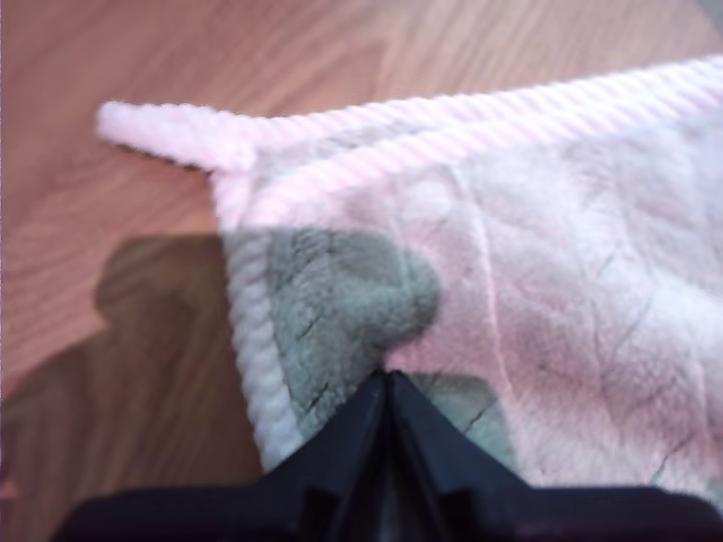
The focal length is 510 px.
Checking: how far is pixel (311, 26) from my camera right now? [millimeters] 170
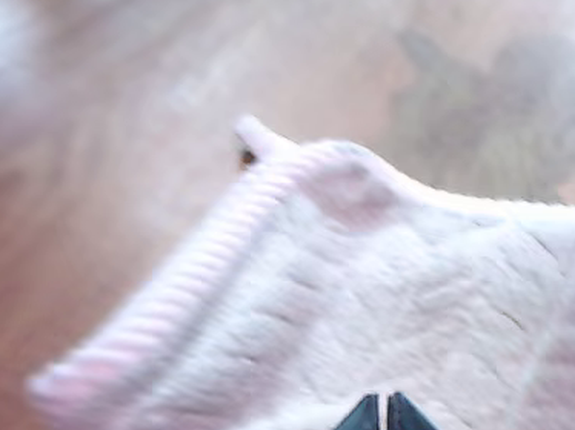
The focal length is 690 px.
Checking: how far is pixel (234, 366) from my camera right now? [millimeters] 178
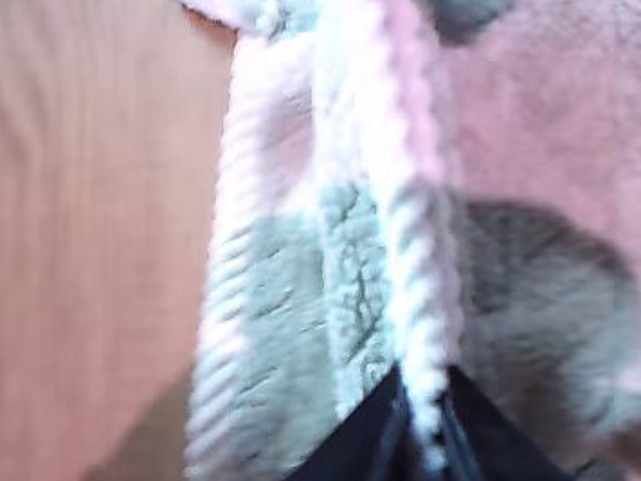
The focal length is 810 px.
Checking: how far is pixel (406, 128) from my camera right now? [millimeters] 131
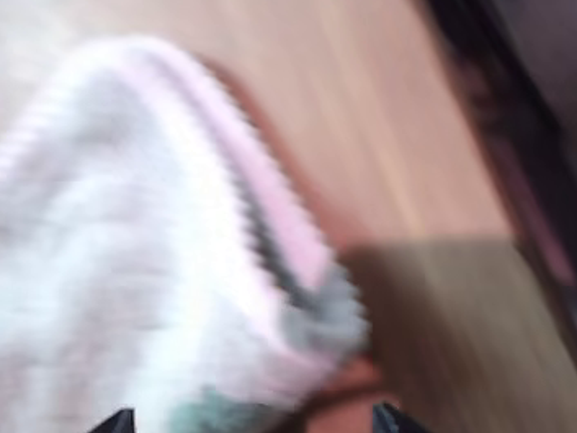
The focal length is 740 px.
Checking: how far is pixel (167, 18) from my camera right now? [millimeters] 227
